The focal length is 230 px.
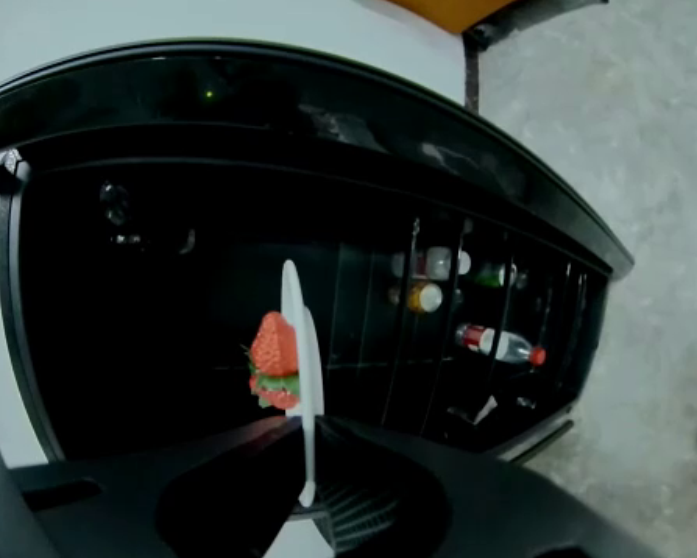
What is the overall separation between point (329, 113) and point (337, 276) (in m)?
0.378

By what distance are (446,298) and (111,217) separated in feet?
1.171

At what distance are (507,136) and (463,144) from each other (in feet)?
0.152

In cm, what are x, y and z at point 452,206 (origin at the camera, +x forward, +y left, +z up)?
(20.7, -9.5, 6.6)

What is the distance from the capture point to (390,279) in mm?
525

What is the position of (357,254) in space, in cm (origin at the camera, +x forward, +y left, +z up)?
(48.0, -1.9, 4.9)

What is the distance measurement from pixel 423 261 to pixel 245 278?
34.2 centimetres

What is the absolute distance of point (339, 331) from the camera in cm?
49.4

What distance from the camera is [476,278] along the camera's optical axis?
0.518 metres

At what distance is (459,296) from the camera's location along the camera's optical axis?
0.548m

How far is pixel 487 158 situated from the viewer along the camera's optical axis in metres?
0.150

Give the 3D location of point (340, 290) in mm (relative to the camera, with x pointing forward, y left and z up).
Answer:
(485, 16, -24)

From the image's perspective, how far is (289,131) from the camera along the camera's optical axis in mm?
112

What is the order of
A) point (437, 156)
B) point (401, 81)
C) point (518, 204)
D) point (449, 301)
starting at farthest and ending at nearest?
point (449, 301)
point (518, 204)
point (437, 156)
point (401, 81)

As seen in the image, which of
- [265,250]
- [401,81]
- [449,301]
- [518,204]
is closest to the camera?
[401,81]

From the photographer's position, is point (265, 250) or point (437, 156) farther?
point (265, 250)

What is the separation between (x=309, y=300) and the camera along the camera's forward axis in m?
0.472

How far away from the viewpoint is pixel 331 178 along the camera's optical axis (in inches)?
6.40

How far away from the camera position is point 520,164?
16.0 cm

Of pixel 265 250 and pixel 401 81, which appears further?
pixel 265 250

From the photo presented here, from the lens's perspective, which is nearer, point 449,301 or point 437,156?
point 437,156

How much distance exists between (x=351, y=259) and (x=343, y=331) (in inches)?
6.02

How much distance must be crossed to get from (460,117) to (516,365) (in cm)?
69.0
